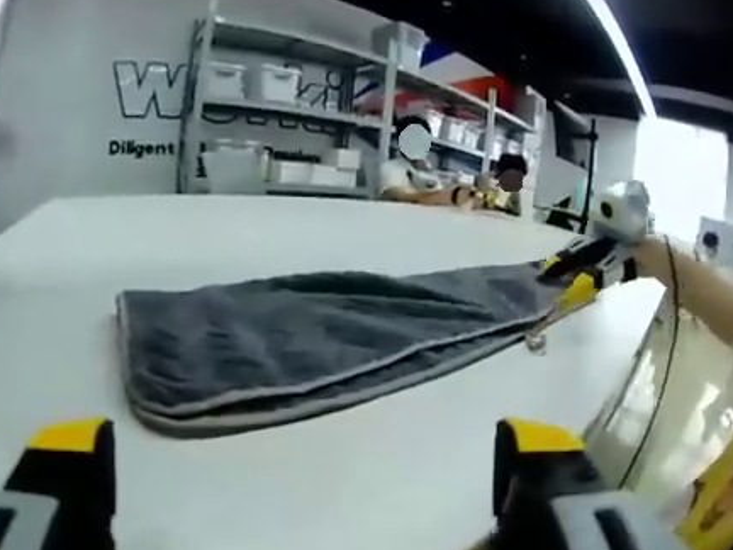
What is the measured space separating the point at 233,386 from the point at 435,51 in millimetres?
4562

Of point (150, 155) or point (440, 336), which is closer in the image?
point (440, 336)

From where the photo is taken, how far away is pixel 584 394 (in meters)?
0.256

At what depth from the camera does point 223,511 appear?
12.5 centimetres

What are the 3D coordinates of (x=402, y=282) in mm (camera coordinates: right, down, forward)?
(41, 9, 403)

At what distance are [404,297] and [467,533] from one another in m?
0.267

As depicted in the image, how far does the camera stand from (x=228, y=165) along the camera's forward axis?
159.2cm

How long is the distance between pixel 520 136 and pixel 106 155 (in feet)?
17.158

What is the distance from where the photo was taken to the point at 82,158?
186.1cm

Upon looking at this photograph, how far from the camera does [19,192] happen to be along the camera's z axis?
1.547 meters

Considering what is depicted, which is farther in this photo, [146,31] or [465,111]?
[465,111]

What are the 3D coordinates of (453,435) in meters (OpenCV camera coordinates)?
(0.057, 0.100, 0.205)

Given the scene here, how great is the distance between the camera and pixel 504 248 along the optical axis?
85.4 centimetres

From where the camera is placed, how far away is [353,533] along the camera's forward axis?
129 mm

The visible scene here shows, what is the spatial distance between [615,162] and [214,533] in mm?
6587

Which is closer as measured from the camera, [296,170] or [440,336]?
[440,336]

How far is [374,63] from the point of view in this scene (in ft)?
8.699
